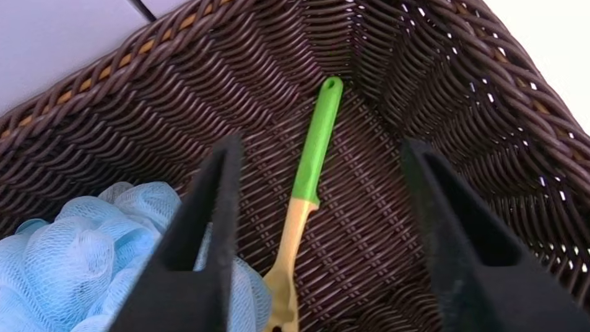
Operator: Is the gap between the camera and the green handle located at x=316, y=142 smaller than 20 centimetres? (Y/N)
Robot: N
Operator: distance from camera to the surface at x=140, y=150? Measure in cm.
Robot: Approximately 21.7 centimetres.
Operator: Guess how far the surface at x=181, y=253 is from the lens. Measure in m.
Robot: Depth: 0.090 metres.
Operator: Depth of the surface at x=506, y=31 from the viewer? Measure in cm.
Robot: It's about 14.9 centimetres away.
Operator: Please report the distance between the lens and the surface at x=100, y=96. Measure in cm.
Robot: Around 16.9 centimetres.
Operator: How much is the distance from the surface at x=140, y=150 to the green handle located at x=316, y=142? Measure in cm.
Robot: About 9.9 centimetres apart.
